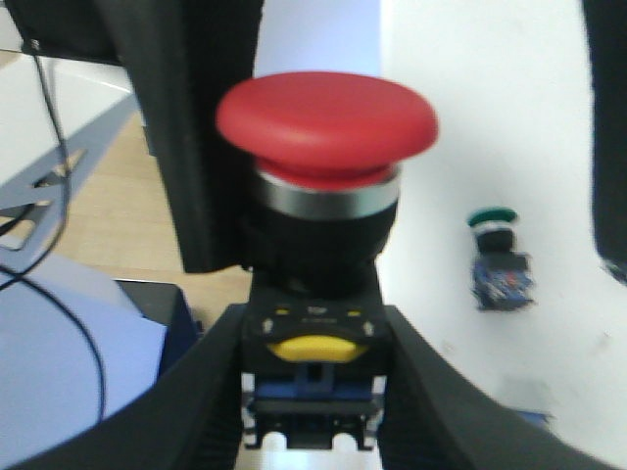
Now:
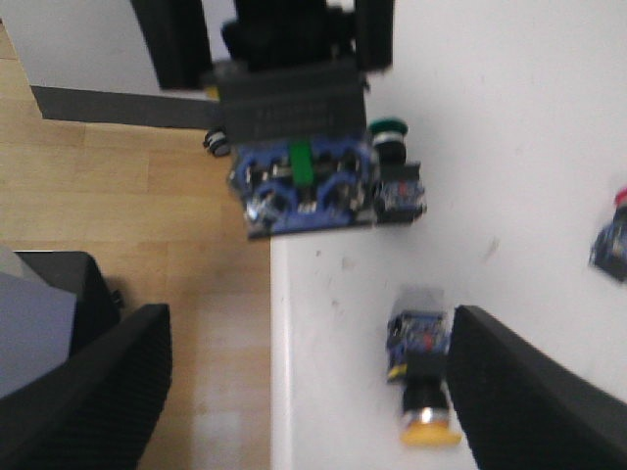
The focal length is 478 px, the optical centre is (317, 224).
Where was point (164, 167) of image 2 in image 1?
hidden
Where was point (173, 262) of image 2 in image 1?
hidden
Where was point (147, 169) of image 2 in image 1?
hidden
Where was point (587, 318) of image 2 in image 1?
out of view
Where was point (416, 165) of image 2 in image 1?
[527, 256]
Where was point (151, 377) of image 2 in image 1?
on the gripper
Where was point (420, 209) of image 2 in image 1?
[528, 300]
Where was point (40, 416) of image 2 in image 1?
on the gripper
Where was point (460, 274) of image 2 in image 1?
[567, 369]
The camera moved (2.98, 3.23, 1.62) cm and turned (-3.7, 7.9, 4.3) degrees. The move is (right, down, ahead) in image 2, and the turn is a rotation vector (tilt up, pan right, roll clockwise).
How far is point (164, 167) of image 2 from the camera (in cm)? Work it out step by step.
In image 1: hidden, so can't triangulate
Estimated depth ≈ 117.7 cm
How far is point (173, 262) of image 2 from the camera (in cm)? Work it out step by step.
In image 1: hidden, so can't triangulate
Estimated depth ≈ 108.6 cm
